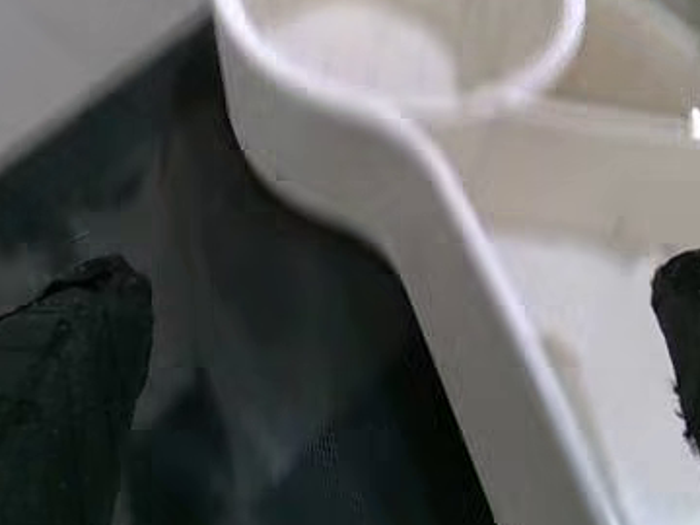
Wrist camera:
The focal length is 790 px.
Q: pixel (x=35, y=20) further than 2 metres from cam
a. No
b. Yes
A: a. No
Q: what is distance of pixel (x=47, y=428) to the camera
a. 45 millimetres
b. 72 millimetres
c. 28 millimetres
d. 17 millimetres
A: b. 72 millimetres
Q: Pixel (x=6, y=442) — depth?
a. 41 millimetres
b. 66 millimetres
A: b. 66 millimetres
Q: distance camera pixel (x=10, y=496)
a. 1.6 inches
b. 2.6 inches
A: b. 2.6 inches
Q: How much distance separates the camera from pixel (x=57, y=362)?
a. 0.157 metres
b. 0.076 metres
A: b. 0.076 metres
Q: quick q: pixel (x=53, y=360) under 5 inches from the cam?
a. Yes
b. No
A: a. Yes
